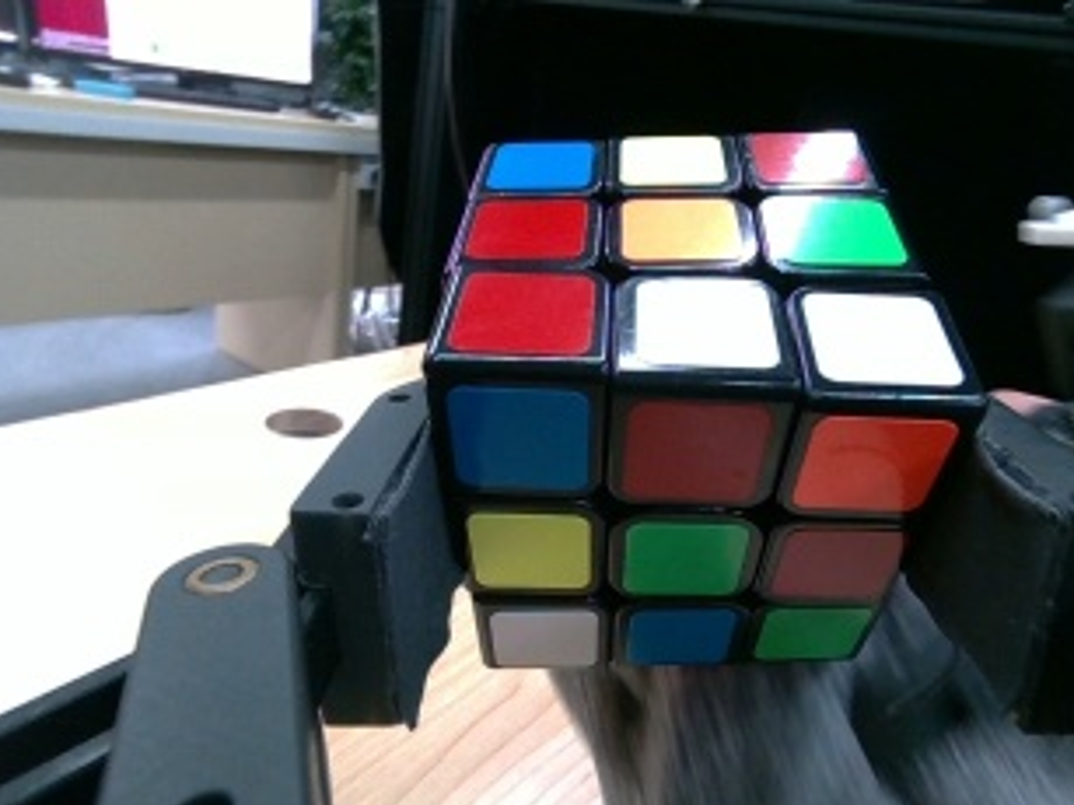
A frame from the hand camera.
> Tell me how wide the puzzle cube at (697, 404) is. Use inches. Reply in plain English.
The breadth of the puzzle cube at (697, 404) is about 2.3 inches.
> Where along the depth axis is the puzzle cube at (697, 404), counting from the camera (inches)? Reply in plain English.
From the lens, the puzzle cube at (697, 404) is about 3.1 inches away.
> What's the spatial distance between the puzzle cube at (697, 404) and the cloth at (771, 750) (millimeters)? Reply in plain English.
From the puzzle cube at (697, 404) to the cloth at (771, 750) it is 82 millimeters.
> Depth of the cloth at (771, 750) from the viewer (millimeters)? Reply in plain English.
The depth of the cloth at (771, 750) is 132 millimeters.
